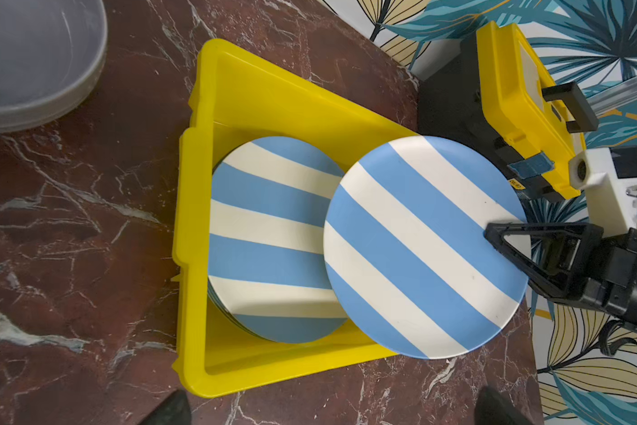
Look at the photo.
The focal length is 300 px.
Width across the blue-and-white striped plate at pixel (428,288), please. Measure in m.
roughly 0.168m
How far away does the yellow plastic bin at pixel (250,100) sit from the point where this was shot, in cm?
I'd say 28.7cm.
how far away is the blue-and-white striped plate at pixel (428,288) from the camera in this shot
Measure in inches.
Maybe 11.7in.
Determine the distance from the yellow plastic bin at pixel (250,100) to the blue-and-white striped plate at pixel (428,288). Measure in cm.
About 24.0cm, straight-line.
